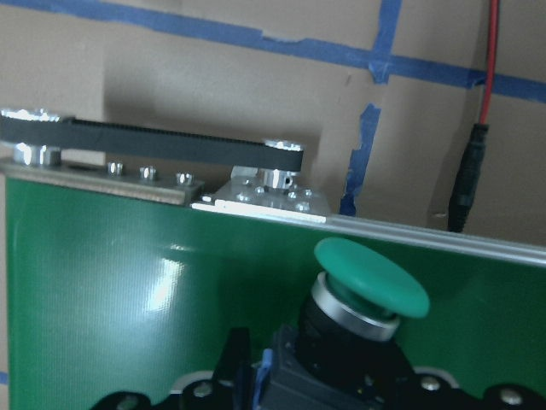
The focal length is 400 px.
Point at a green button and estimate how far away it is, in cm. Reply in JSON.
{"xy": [359, 268], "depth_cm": 12.6}
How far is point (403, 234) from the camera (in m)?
0.152
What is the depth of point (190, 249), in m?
0.157
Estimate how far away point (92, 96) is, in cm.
21.7
